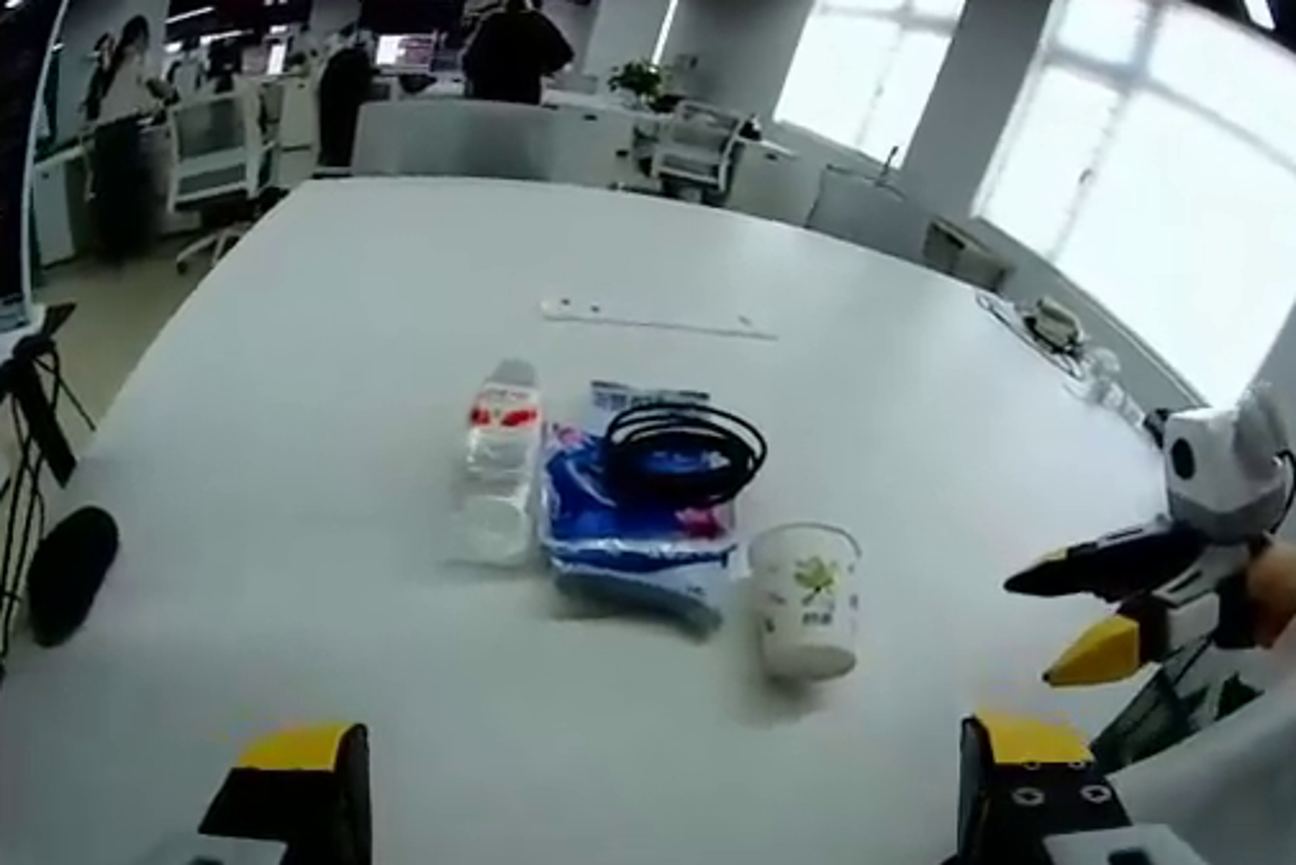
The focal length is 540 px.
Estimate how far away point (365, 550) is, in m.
0.29
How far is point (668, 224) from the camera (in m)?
0.90
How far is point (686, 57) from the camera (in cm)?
452.2
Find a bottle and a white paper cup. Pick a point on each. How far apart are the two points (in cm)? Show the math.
Bottle: at (491, 527), depth: about 30.7 cm
White paper cup: at (807, 565), depth: about 30.2 cm
Gap in the image plane: about 18.4 cm
Depth gap = 30.7 - 30.2 = 0.5 cm
Straight-line distance = sqrt(gap in the image plane^2 + depth gap^2) = sqrt(18.4^2 + 0.5^2) = 18.4 cm
